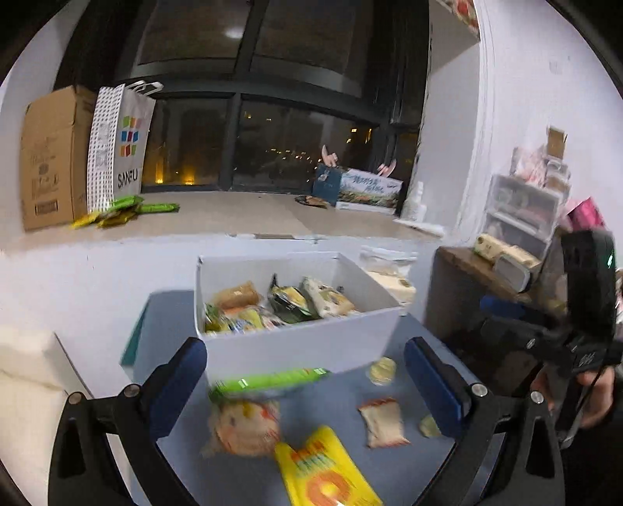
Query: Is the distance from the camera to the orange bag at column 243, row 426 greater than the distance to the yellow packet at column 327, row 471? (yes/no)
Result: yes
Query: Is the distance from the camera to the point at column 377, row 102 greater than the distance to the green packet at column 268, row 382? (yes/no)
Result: yes
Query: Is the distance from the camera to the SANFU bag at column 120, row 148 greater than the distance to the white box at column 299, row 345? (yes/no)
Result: yes
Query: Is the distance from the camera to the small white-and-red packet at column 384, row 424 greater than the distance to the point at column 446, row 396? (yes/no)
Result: yes
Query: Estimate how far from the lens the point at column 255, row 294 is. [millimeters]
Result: 395 mm
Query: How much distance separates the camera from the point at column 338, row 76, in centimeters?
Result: 84.2 cm
